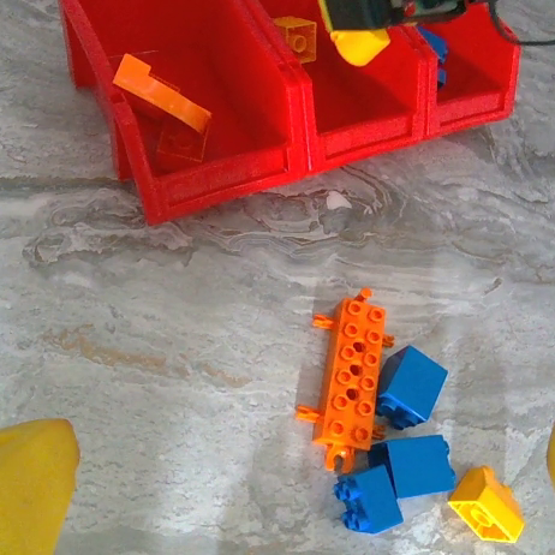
You point straight at the yellow brick located at (x=487, y=503) after moving 11 cm to the right and 17 cm down.
The lateral correction needed for the long orange plate located at (x=353, y=382) is to the right.
